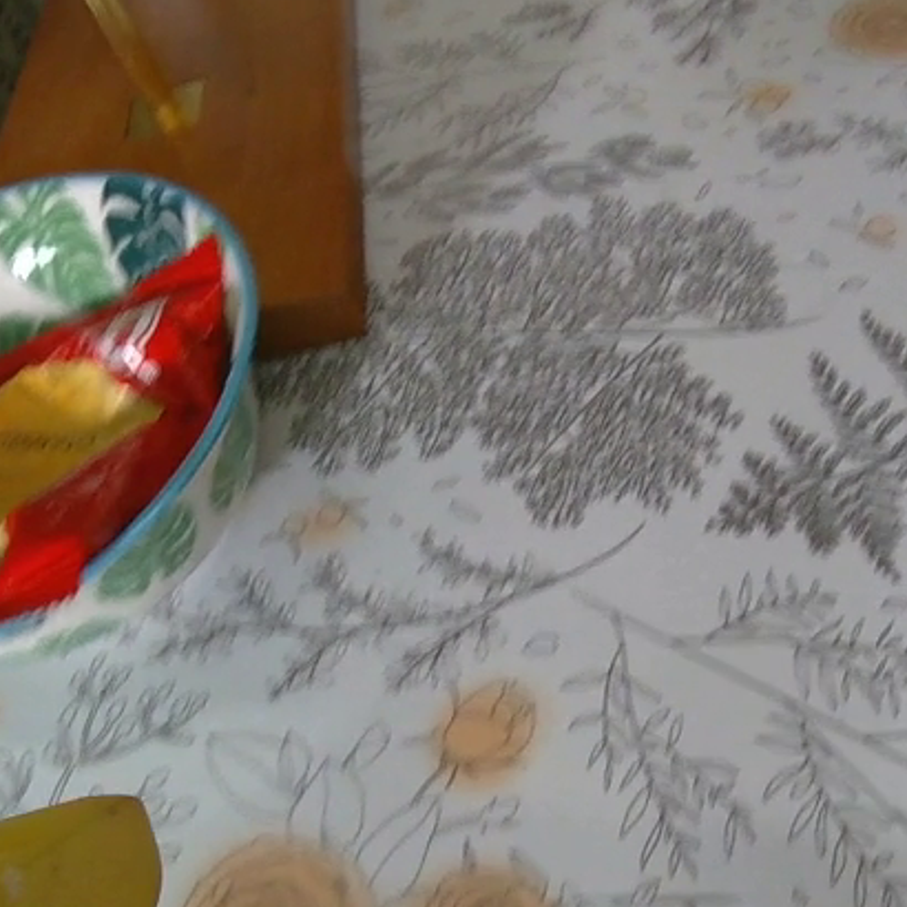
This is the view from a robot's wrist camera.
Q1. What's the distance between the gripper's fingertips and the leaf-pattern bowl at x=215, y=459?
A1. 10.7 cm

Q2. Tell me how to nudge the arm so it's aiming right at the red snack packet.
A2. left by 10.4 cm and up by 1.5 cm

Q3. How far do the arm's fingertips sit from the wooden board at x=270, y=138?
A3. 24.7 cm

